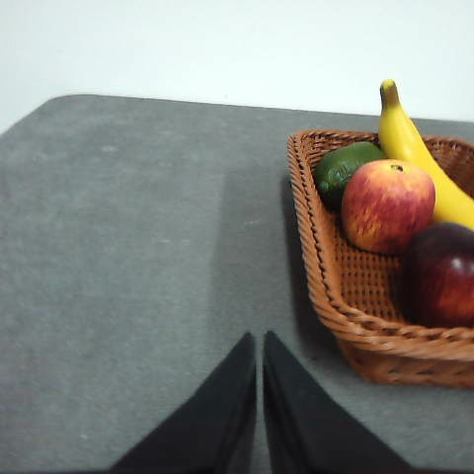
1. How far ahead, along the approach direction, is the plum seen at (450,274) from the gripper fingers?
Close to 0.135 m.
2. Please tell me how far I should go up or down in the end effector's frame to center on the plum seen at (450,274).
Move the gripper 0.042 m down.
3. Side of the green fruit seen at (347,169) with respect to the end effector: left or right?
From what I can see, right.
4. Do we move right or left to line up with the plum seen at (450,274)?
It's right for the plum seen at (450,274).
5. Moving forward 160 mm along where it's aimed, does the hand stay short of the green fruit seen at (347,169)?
yep
